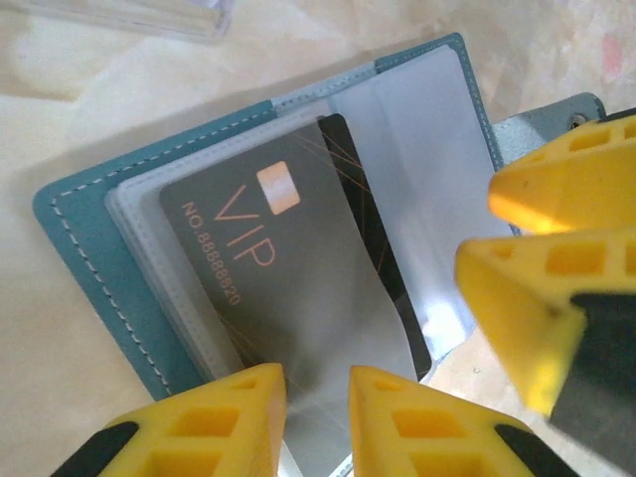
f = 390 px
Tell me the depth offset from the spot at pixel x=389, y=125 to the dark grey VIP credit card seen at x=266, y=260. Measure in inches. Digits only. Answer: -1.3
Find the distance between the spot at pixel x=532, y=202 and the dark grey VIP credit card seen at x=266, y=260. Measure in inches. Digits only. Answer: 3.5
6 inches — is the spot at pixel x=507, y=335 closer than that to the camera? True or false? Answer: True
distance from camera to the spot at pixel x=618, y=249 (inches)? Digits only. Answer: 2.9
